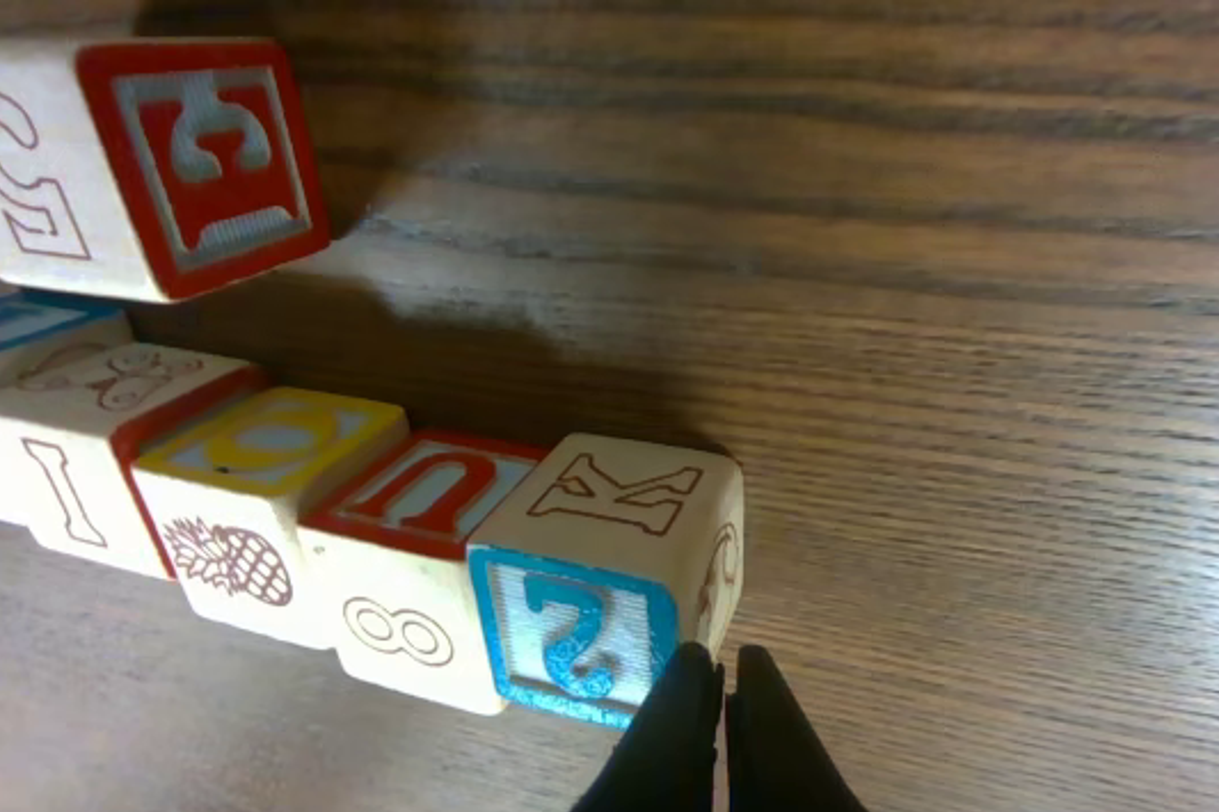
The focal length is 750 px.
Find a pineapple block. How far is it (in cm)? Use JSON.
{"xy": [229, 481], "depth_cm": 10.6}
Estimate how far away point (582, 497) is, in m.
0.103
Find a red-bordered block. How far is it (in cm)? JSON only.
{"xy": [193, 101], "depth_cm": 9.3}
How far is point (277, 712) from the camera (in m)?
0.194
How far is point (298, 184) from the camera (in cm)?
10.9
